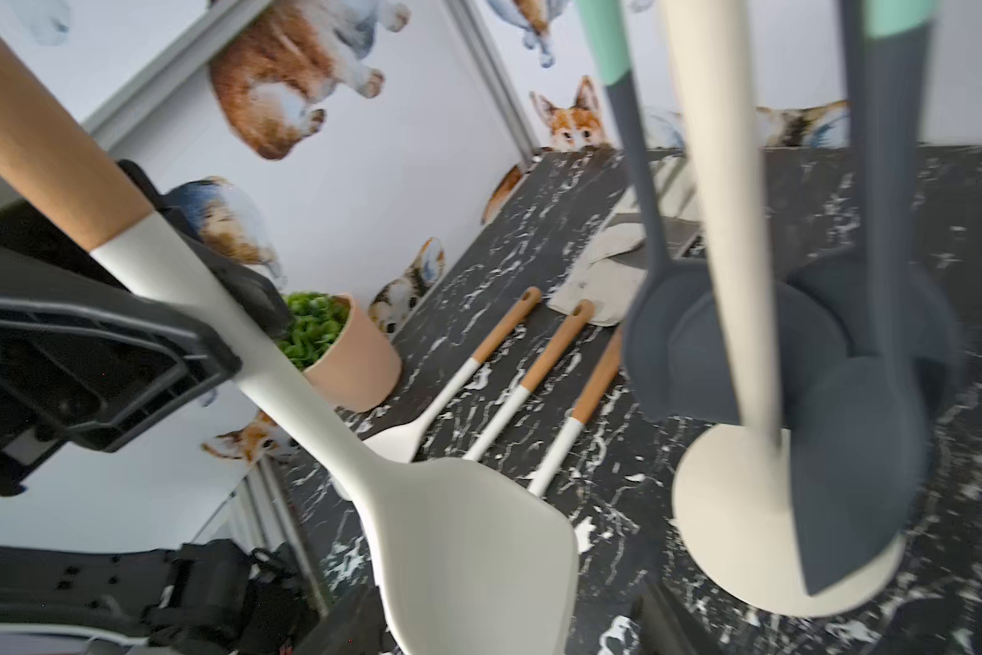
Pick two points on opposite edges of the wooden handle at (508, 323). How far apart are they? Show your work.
Real size ≈ 12.3 cm
Opposite edges: (476, 360), (538, 289)
Size in pixels = √((538 - 476)² + (360 - 289)²) = 94 px
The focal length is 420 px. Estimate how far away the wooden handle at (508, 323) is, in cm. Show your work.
Distance from the camera = focal length × real size / size in pixels = 420 × 12.3 / 94 = 55.0 cm
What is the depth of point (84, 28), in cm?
46.7
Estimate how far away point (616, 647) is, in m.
0.31
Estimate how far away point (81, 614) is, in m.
0.33
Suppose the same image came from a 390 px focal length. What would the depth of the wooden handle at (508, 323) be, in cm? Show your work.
Distance from the camera = focal length × real size / size in pixels = 390 × 12.3 / 94 = 51.0 cm
